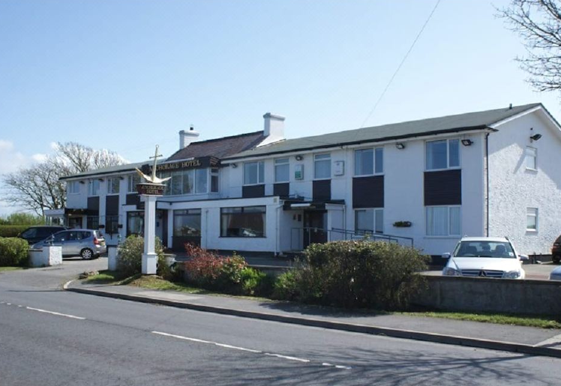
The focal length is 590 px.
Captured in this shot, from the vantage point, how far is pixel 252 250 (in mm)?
30667

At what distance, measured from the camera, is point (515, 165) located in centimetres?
2618

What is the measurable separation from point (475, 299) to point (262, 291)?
6203mm

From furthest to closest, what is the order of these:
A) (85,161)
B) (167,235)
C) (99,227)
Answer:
(85,161)
(99,227)
(167,235)

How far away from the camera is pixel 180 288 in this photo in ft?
62.0

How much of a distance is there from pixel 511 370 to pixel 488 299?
5.37m

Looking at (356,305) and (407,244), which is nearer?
(356,305)

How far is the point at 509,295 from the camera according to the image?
1331cm

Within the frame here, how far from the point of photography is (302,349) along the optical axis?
9.67 metres

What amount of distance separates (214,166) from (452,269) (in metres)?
22.1

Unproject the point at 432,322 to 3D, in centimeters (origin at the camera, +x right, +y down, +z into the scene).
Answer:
(319, 271, 1240)

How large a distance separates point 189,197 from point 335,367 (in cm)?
2892

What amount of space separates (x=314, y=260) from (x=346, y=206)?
1332cm

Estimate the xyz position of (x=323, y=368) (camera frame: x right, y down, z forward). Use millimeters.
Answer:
(598, 2423, 8200)

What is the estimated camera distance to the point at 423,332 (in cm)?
1116

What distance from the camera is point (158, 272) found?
21.2m

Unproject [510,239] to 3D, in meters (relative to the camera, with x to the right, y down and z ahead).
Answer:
(9.88, 2.01, 25.44)

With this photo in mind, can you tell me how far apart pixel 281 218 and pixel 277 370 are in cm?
2131

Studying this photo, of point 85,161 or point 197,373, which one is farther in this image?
point 85,161

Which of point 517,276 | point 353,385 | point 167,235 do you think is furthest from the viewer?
point 167,235

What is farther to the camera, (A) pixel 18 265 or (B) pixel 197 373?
(A) pixel 18 265

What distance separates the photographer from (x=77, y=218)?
46.5 metres

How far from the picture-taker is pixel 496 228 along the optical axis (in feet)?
80.2
